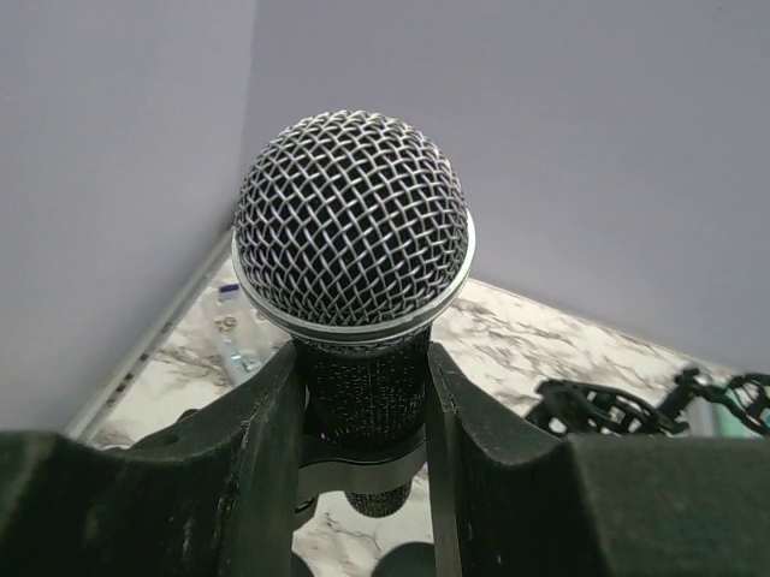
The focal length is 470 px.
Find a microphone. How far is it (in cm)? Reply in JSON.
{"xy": [354, 237], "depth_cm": 8.4}
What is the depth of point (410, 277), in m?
0.089
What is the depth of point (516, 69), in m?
0.648
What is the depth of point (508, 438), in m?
0.075
